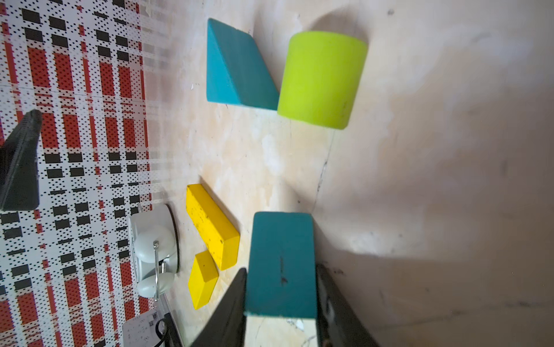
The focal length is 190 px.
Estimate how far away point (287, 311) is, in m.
0.078
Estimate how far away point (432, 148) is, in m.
0.060
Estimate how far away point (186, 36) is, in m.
0.213
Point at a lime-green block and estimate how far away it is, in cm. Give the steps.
Location: (326, 57)
Edge pixels: (284, 68), (358, 86)
Apparent size = sqrt((358 - 284)^2 + (86 - 68)^2) = 76 px
True size: about 3.0 cm
Depth = focal length * true size / apparent size = 190 * 3.0 / 76 = 7.5 cm
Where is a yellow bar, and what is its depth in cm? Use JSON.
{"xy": [220, 235], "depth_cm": 15.0}
